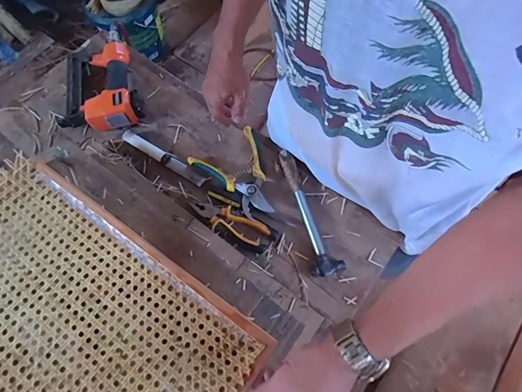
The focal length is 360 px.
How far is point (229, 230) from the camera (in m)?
0.618
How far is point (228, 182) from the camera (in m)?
0.645
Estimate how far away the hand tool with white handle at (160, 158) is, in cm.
68.9
